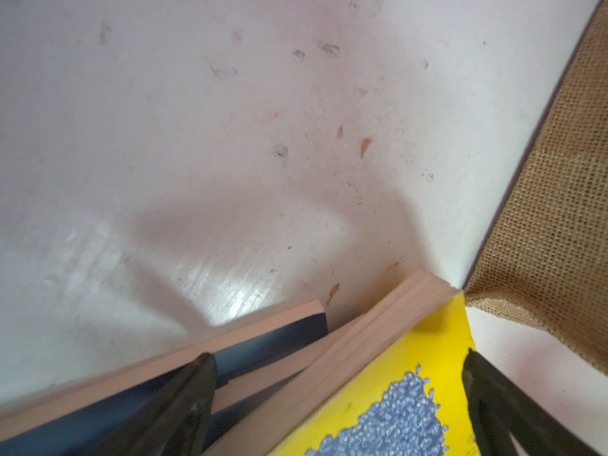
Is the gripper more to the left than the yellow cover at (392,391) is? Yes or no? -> yes
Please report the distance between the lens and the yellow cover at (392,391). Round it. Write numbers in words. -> ten centimetres
